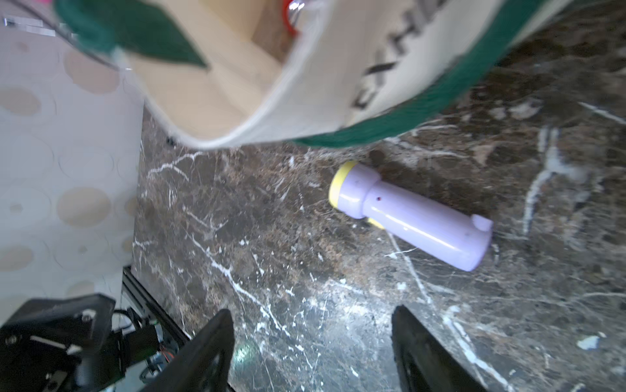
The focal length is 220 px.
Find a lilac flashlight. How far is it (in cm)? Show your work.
Pixel: (453, 236)
Edge pixels: (400, 237), (418, 194)
Span in pixels = sqrt((418 - 400)**2 + (237 - 194)**2) = 47 px
True span ~ 3.5 cm
Depth = focal length * true span / span in pixels = 220 * 3.5 / 47 = 16.4 cm
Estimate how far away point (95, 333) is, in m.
0.191
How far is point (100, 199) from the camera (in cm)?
61.5
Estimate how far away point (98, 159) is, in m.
0.603
